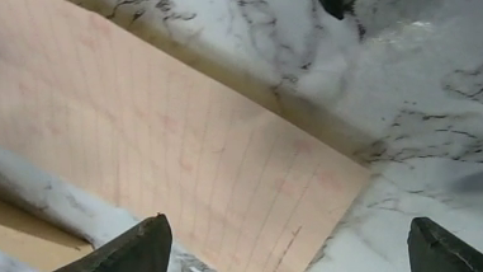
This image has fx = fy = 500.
With a tolerance of 50 mm, is the gripper pointed at the pale sheet near (39, 76)? Answer yes or no. no
How far ahead of your fingertips is the pale sheet near (39, 76), counting only the way the gripper faces in mm? No need to be exact. 86
